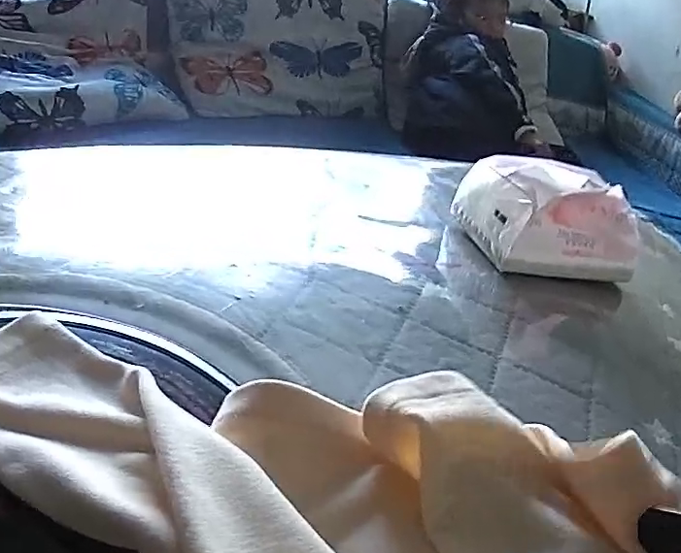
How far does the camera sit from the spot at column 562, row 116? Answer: It's roughly 2.382 m from the lens.
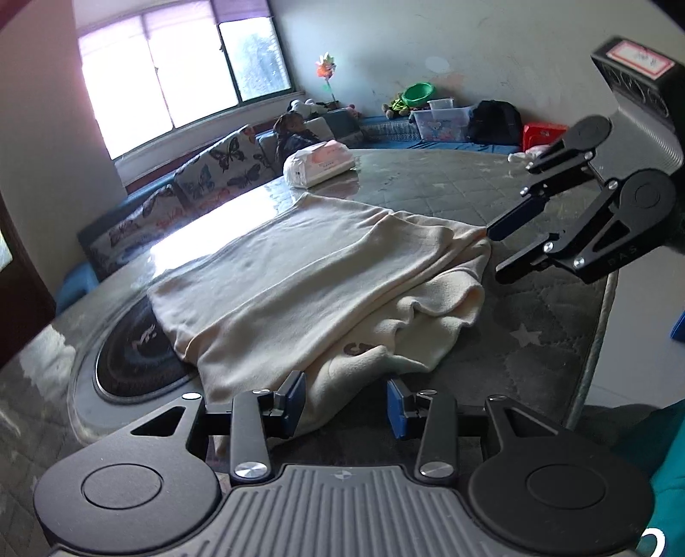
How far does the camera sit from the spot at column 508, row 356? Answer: It's roughly 0.178 m from the lens.
